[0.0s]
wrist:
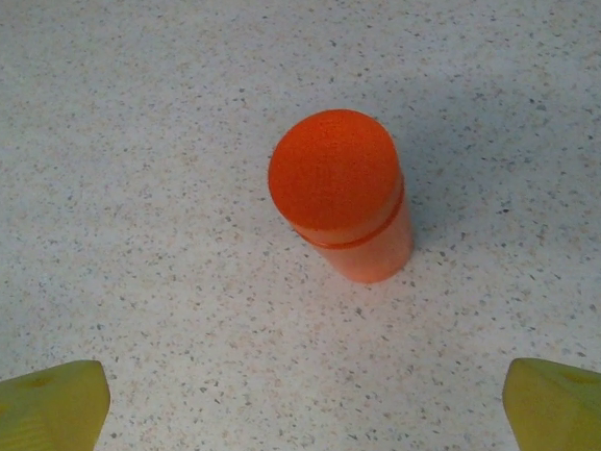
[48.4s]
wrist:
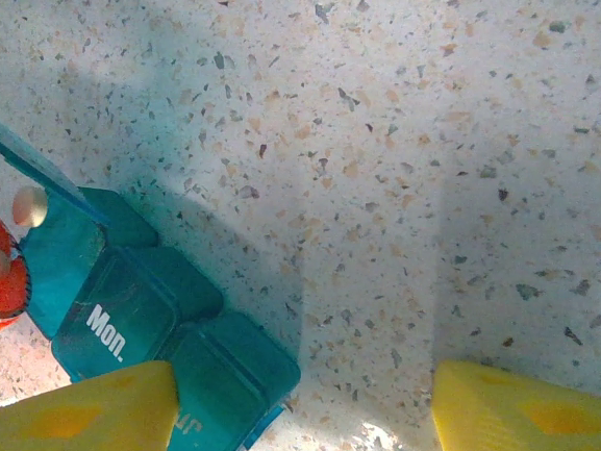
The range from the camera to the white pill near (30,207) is 10.9 centimeters.
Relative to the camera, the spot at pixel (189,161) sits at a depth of 11.9 centimeters.
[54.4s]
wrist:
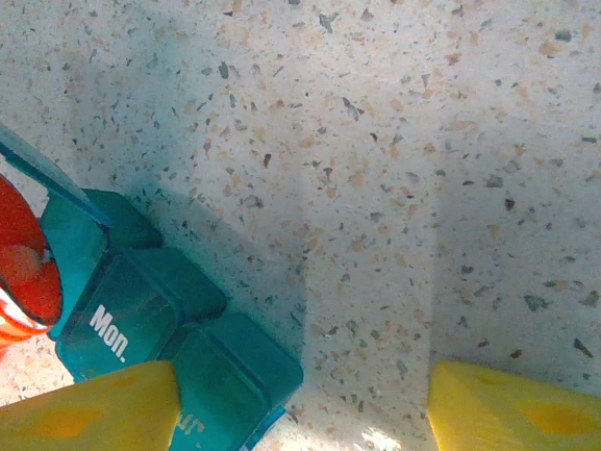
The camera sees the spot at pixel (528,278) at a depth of 8.5 centimeters.
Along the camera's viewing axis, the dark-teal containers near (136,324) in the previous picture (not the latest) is 9.9 centimeters out.
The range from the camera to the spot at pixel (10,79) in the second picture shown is 15.1 centimeters.
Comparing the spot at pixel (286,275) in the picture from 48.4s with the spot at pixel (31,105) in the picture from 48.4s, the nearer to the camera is the spot at pixel (286,275) in the picture from 48.4s.
